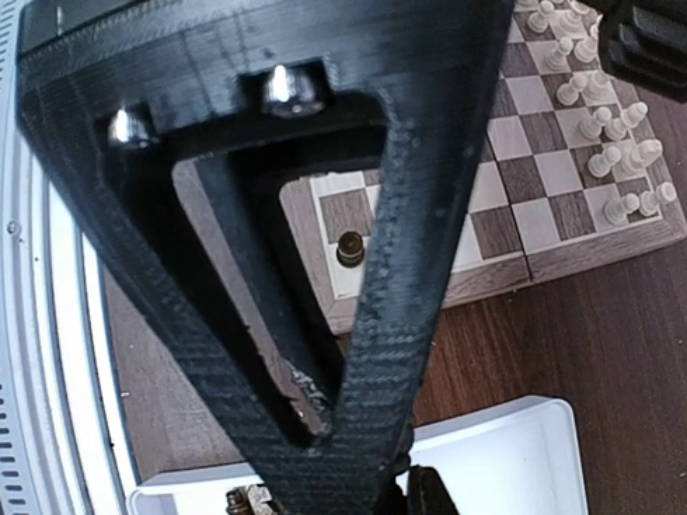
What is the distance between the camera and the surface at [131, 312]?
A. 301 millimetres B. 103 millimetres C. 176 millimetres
A
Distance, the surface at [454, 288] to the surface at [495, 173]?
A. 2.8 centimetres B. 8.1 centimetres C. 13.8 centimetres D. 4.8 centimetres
B
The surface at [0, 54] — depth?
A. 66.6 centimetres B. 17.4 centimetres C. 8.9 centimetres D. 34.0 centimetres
D
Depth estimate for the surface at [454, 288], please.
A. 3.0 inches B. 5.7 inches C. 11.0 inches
C
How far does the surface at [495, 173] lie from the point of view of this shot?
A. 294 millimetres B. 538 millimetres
A
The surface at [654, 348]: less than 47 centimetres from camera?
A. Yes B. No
A
